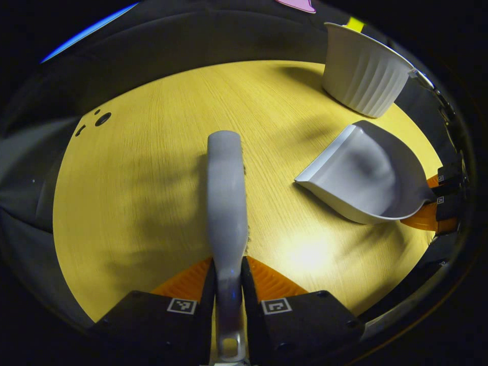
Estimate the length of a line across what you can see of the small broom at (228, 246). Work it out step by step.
Real size ~ 2.5 cm
Edges: (211, 247), (246, 246)
Size in the image = sqrt((246 - 211)**2 + (247 - 246)**2) = 35 px
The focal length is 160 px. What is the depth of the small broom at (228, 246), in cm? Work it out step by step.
Distance from the camera = focal length * real size / size in the image = 160 * 2.5 / 35 = 11.4 cm
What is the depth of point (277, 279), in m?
0.10
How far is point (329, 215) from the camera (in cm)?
17.2
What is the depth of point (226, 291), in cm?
9.6
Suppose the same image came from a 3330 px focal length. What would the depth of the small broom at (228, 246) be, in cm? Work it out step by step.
Distance from the camera = focal length * real size / size in the image = 3330 * 2.5 / 35 = 237.9 cm
